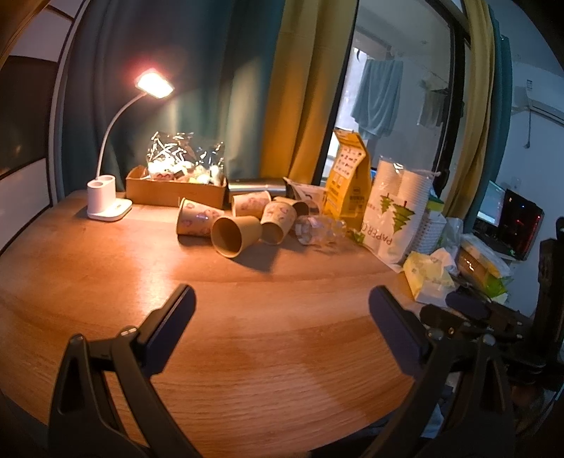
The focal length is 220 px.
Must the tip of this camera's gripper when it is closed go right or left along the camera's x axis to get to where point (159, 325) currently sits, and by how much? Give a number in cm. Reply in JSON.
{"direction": "left", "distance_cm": 5.1}

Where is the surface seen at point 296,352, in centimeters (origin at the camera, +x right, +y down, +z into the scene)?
(1.9, 14.3, 22.1)

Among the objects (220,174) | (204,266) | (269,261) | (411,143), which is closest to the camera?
(204,266)

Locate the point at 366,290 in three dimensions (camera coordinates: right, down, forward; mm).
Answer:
(154, 110, 352)

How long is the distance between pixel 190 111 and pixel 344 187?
460 mm

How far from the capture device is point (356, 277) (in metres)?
0.386

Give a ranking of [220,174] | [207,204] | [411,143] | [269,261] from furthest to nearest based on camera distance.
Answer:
[411,143]
[220,174]
[207,204]
[269,261]

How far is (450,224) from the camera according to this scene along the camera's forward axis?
44.7 cm

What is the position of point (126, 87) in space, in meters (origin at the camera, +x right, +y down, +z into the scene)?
(-0.387, -0.355, 0.351)

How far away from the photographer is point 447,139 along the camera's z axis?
2.955 ft

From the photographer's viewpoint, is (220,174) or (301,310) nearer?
(301,310)

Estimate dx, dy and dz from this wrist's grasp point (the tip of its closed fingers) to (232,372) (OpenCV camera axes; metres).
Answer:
(-0.048, 0.111, 0.050)

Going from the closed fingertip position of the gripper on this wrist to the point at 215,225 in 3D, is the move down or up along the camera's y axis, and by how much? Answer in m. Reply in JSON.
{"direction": "up", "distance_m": 0.040}

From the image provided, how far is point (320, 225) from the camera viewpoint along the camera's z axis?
44.1 cm

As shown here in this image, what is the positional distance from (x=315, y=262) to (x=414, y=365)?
348 mm

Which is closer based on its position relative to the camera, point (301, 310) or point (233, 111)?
point (301, 310)

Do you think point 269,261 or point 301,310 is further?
point 269,261

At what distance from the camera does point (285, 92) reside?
0.468m

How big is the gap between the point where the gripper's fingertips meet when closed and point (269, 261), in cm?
25.3

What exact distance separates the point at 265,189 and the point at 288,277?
0.906 feet

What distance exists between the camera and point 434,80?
136.4 centimetres

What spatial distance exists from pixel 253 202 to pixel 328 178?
27.2 cm

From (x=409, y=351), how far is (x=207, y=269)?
0.305 meters

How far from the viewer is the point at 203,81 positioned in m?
0.460

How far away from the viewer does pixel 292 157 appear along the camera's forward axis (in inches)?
23.76

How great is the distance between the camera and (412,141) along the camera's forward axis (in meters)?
1.735

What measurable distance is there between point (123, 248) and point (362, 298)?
41.7cm
